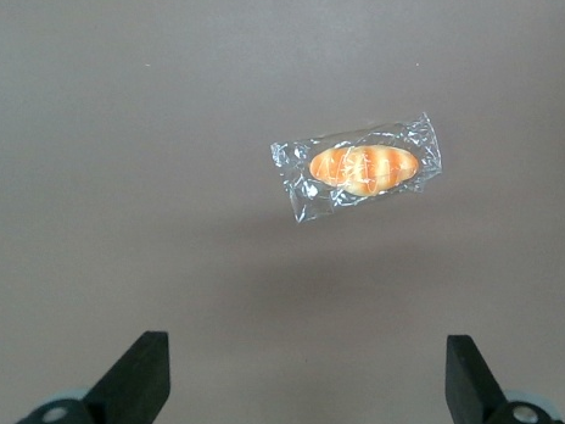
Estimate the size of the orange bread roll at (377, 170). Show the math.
Physical size ≈ 13.4 cm
Edge pixels: (311, 170), (417, 170)
Apparent size = 417 - 311 = 106 px
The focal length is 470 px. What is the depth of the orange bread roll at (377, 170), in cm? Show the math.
Distance from the camera = focal length × physical size / apparent size = 470 × 13.4 / 106 = 59.4 cm
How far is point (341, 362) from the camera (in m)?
0.64
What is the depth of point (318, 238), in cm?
62.0
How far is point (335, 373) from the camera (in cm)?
64.6
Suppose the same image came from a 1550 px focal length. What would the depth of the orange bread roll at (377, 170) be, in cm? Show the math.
Distance from the camera = focal length × physical size / apparent size = 1550 × 13.4 / 106 = 195.9 cm
